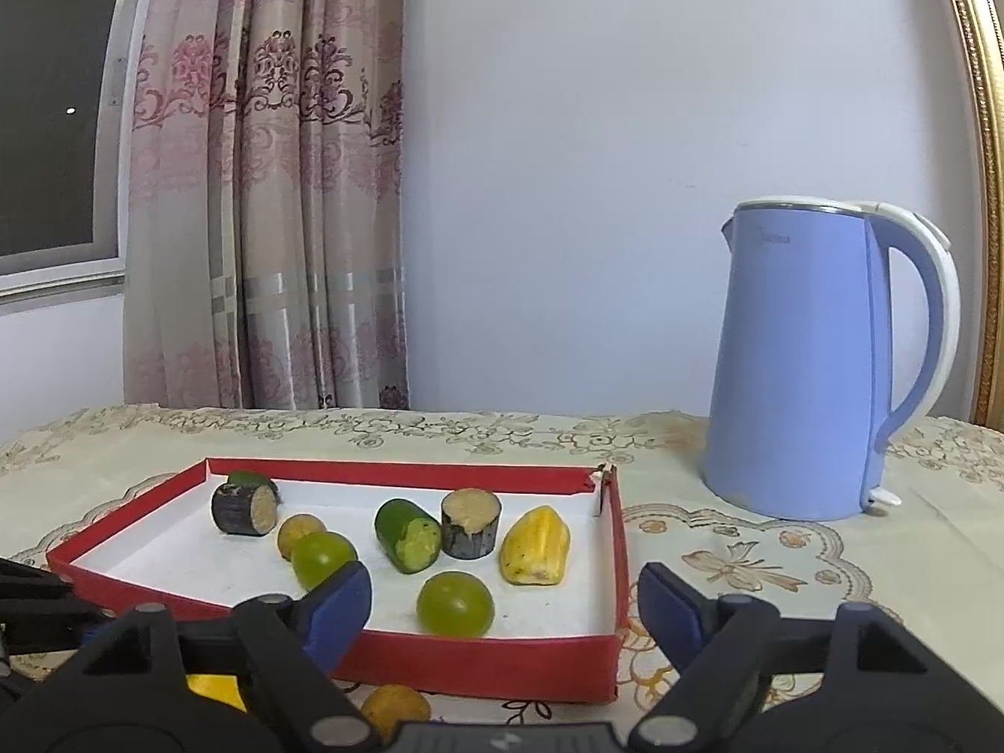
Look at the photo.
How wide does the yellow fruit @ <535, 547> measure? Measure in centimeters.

3.7 centimeters

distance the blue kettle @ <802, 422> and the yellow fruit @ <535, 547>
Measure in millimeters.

213 millimeters

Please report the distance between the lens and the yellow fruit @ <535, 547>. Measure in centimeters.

29.2 centimeters

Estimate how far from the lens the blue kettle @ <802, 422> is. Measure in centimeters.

35.2 centimeters

